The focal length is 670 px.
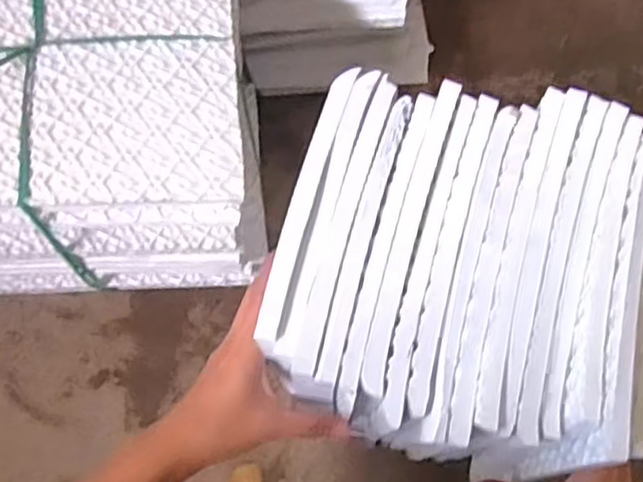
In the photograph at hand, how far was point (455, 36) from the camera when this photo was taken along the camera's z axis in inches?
29.04

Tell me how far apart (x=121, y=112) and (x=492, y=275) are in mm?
250

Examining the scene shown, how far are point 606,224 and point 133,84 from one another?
0.300m

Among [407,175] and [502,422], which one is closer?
[502,422]

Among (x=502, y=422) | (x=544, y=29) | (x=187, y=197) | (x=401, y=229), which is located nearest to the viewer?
(x=502, y=422)

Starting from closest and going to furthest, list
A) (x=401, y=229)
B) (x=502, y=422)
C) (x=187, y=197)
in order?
(x=502, y=422)
(x=401, y=229)
(x=187, y=197)

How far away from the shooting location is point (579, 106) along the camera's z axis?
0.391 meters

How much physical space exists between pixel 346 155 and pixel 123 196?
14.0 cm

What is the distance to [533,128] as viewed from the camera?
38.9 cm

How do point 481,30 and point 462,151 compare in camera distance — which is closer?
point 462,151

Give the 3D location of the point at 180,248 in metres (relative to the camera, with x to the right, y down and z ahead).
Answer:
(-0.105, 0.006, 0.499)

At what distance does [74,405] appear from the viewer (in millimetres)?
602

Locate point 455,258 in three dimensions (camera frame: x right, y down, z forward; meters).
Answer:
(0.073, 0.010, 0.365)

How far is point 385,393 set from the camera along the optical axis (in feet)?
1.122

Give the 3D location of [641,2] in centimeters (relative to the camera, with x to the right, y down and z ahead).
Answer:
(35.0, -26.0, 73.2)

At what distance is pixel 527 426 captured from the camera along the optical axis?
33.4cm

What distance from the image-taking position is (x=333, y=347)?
1.141 ft

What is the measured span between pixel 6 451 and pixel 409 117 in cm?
46.6

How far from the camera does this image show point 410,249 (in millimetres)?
366

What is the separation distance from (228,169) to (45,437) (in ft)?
1.110

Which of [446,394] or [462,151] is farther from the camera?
[462,151]

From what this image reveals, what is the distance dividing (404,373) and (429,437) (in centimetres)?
3.4

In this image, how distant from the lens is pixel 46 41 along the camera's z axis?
441mm
